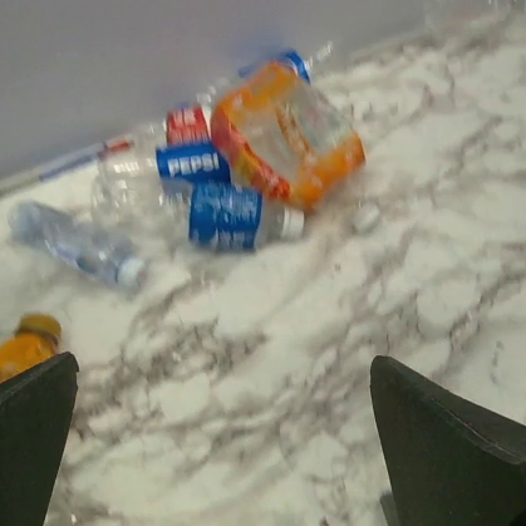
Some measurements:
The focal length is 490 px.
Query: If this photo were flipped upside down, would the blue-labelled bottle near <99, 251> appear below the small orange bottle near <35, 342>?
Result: yes
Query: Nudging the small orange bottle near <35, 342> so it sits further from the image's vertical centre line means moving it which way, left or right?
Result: left
